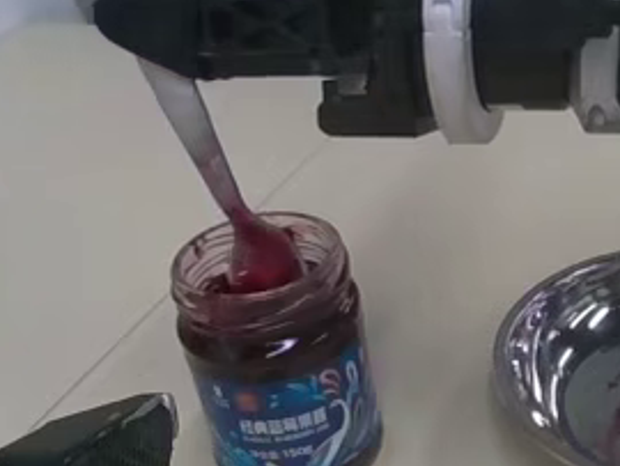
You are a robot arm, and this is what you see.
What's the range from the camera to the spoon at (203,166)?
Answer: About 0.286 metres from the camera.
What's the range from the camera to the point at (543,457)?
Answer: About 0.287 metres from the camera.
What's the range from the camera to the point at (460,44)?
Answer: About 0.218 metres from the camera.
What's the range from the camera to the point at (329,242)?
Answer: About 0.278 metres from the camera.
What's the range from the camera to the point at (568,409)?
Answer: About 0.301 metres from the camera.
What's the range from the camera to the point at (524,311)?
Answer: About 0.322 metres from the camera.
